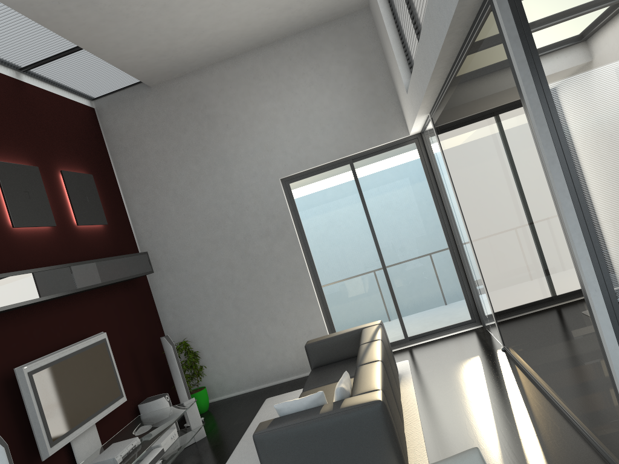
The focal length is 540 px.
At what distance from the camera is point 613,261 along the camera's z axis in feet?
8.38

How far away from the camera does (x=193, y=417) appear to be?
6038 mm

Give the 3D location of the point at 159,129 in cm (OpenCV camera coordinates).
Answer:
(-211, -145, 757)

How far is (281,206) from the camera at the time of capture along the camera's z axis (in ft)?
24.2

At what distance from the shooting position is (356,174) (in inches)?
289

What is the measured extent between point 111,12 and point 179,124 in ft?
7.66

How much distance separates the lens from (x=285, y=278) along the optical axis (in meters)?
7.39

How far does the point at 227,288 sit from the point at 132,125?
2.69m

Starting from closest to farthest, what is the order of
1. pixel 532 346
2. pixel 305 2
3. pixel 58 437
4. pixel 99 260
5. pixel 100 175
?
pixel 532 346
pixel 58 437
pixel 99 260
pixel 305 2
pixel 100 175

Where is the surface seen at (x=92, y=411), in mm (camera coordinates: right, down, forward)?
(-2112, 1748, 5210)

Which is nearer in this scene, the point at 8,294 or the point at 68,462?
the point at 8,294

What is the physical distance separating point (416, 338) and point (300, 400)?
3856 mm

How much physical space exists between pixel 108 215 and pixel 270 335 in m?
2.71

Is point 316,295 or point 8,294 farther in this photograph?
point 316,295

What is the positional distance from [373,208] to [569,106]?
4.79 metres

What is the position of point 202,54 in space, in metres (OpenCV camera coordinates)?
(-1.40, -2.32, 6.97)

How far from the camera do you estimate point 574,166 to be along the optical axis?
2.56 m

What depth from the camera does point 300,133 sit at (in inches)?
288

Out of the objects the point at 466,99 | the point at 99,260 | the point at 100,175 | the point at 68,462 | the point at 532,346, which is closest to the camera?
the point at 466,99

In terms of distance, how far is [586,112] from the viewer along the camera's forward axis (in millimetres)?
2553

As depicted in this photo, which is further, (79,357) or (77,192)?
(77,192)

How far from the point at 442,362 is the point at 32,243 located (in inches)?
180

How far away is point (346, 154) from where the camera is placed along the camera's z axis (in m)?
7.23
